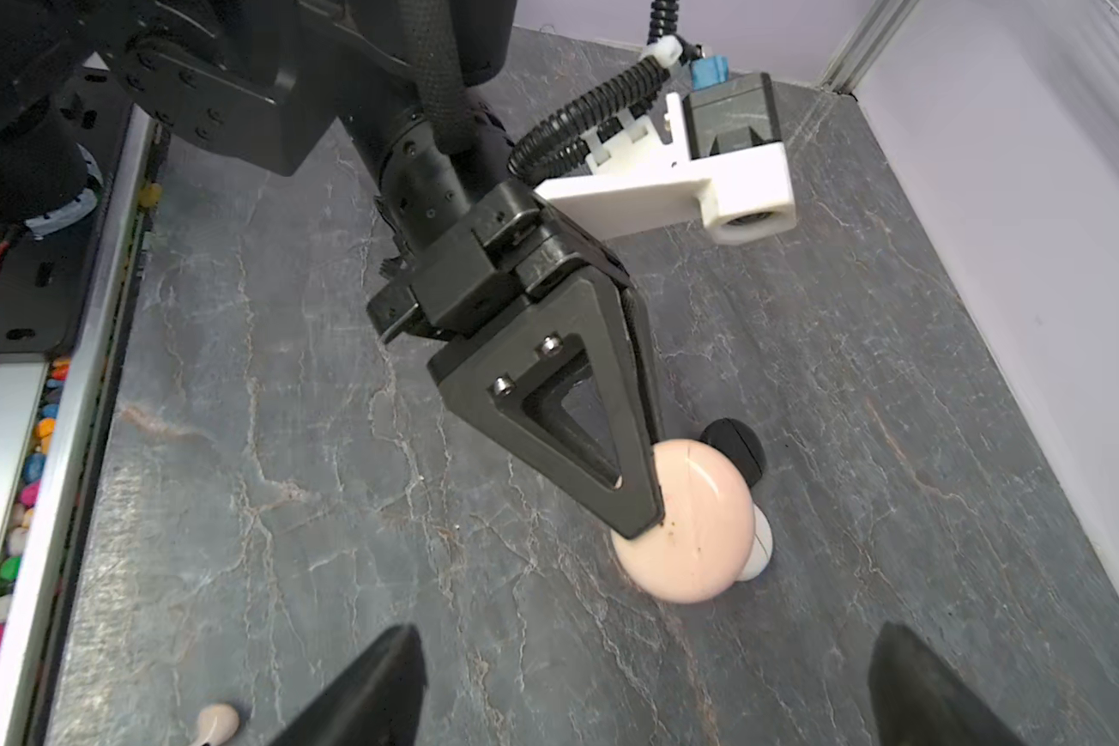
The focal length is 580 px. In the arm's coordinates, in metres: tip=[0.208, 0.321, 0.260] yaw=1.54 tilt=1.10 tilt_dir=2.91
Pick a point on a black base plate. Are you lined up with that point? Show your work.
Black base plate: at (32, 303)
Going straight down, the gripper lands at: (458, 720)
Offset right in the picture ≈ -0.245 m
Offset up in the picture ≈ 0.171 m
Picture right, in the arm's axes = (cos(yaw), sin(yaw)) = (cos(1.54), sin(1.54)) = (0.031, 1.000)
Picture up, in the arm's axes = (-sin(yaw), cos(yaw)) = (-1.000, 0.031)
Move = offset right × picture right + offset up × picture up = -0.245 × (0.031, 1.000) + 0.171 × (-1.000, 0.031) = (-0.179, -0.240) m
Target = tip + move = (0.208, 0.321) + (-0.179, -0.240) = (0.029, 0.081) m
Length of the move = √((-0.179)² + (-0.240)²) = 0.299 m
Lined up (within 0.02 m)? 0.299 ≥ 0.02, so no
